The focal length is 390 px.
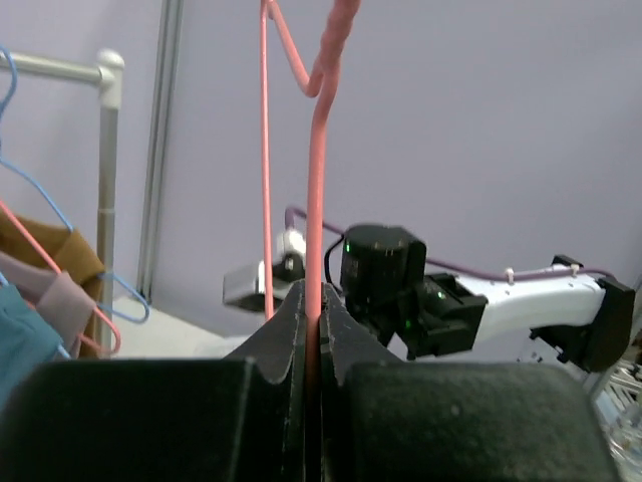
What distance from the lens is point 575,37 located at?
2.056 ft

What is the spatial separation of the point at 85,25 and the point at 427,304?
719 mm

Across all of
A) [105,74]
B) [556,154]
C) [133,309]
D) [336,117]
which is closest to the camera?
[105,74]

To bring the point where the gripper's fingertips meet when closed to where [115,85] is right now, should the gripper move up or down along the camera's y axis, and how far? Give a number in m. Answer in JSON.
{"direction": "up", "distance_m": 0.214}

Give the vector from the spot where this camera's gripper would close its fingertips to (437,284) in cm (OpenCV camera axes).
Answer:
(11.8, 2.1, 24.5)

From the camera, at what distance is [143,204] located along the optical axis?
0.940m

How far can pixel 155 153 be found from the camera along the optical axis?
902mm

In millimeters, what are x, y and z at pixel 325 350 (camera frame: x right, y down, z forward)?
(1, 24, 88)

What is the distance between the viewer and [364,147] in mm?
769

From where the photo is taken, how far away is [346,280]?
335mm

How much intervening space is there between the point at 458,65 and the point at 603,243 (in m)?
0.406

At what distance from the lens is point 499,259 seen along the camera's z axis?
0.746 meters

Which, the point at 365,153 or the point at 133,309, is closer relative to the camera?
the point at 365,153

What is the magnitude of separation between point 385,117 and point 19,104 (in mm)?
605

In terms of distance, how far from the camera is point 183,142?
35.31 inches

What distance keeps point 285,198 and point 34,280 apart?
54.0 centimetres

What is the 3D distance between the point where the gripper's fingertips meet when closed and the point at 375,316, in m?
0.196

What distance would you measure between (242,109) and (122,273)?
493mm

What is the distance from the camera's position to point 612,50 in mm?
617

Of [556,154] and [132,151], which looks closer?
[556,154]

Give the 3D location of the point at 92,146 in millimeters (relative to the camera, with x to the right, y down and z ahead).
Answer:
(-441, -189, 744)

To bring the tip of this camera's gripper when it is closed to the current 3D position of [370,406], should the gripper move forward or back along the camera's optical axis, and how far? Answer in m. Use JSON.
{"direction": "back", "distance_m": 0.113}

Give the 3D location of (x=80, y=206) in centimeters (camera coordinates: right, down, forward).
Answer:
(-47.7, -7.5, 76.4)

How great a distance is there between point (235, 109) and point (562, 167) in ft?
2.125

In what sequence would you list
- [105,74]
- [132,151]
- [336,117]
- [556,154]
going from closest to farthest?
[105,74] < [556,154] < [336,117] < [132,151]

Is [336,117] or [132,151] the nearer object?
[336,117]

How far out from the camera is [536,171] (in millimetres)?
690
